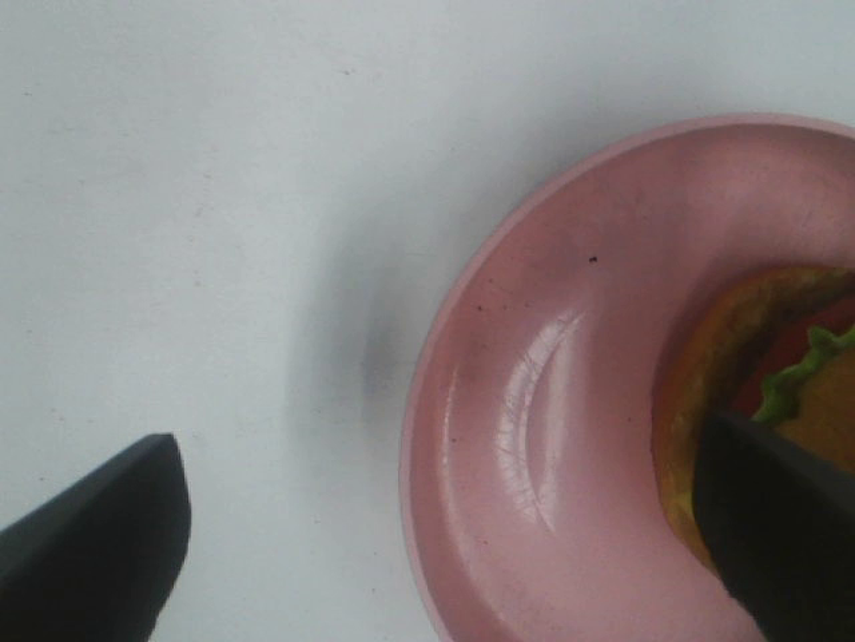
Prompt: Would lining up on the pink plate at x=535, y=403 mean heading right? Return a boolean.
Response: True

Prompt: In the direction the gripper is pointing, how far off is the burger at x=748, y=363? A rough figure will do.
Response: 73 mm

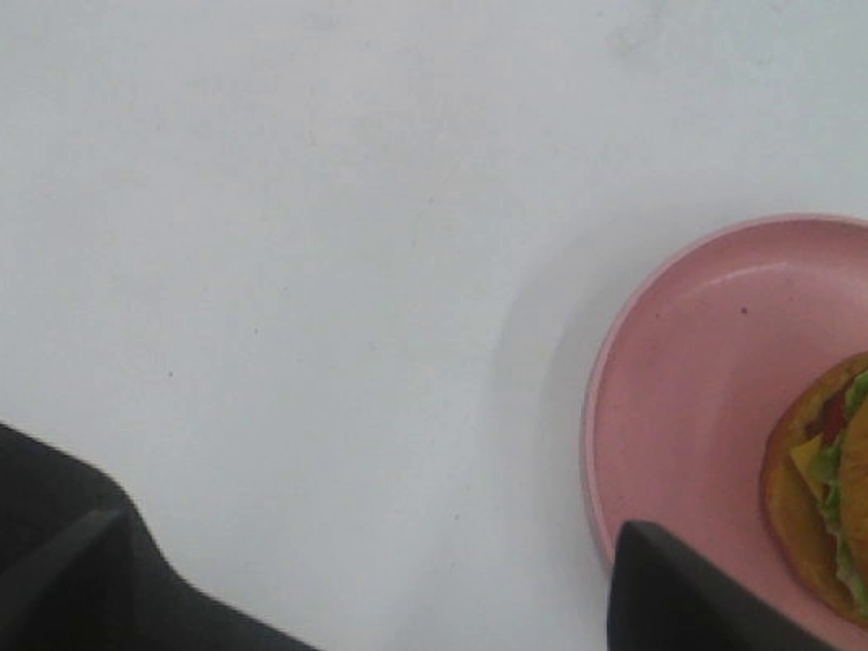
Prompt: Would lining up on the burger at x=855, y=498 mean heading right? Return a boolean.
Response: True

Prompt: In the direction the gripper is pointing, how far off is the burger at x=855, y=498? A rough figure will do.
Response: 124 mm

